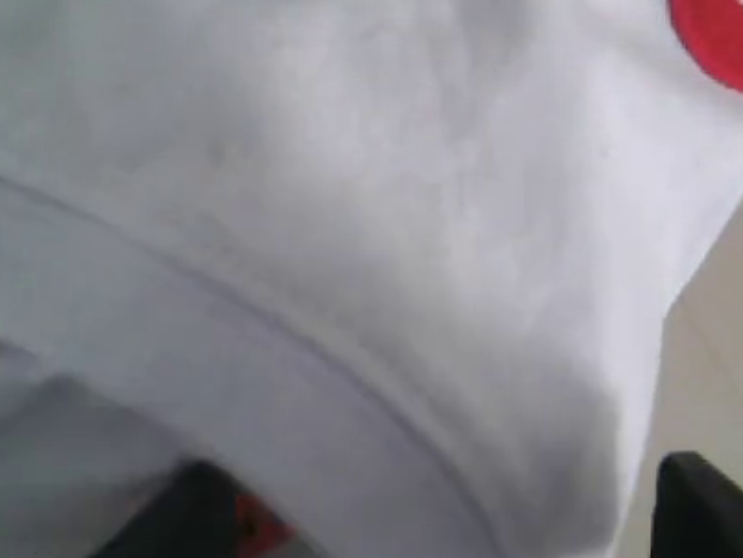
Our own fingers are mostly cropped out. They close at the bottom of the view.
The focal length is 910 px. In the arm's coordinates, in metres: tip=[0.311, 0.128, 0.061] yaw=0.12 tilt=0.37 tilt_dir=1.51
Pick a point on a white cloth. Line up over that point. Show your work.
White cloth: at (316, 183)
Going straight down, the gripper lands at: (460, 536)
Offset right in the image ≈ -0.020 m
Offset up in the image ≈ 0.045 m
Image right, in the arm's axes = (cos(yaw), sin(yaw)) = (cos(0.12), sin(0.12)) = (0.993, 0.120)
Image up, in the arm's axes = (-sin(yaw), cos(yaw)) = (-0.120, 0.993)
Move = offset right * image right + offset up * image up = -0.020 * (0.993, 0.120) + 0.045 * (-0.120, 0.993) = (-0.025, 0.042) m
Target = tip + move = (0.311, 0.128) + (-0.025, 0.042) = (0.286, 0.170) m
Length of the move = sqrt((-0.025)^2 + 0.042^2) = 0.049 m
Lined up before the move (within 0.02 m)? 0.049 >= 0.02, so no
